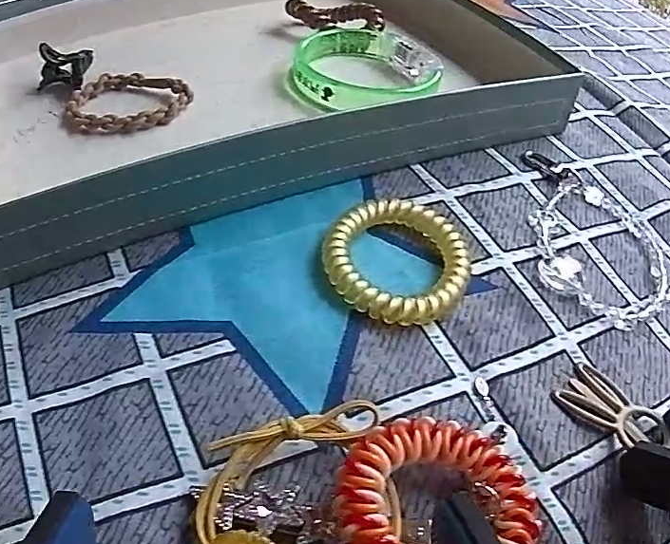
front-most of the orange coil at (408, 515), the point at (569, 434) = the orange coil at (408, 515)
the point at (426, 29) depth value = 0.35 metres
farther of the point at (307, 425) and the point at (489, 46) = the point at (489, 46)
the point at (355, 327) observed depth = 0.19 metres
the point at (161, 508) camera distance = 0.14 metres
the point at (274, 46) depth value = 0.32 metres
